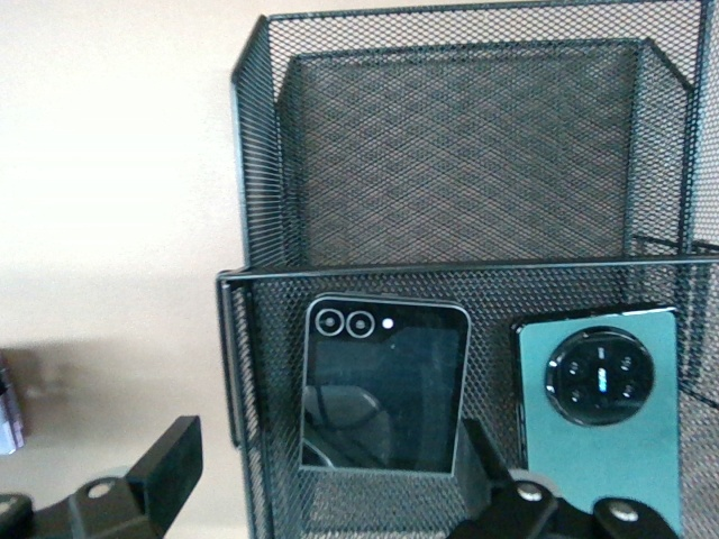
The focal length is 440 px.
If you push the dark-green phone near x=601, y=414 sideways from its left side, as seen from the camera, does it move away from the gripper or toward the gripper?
away from the gripper
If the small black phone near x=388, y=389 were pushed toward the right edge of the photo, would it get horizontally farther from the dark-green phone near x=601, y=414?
no
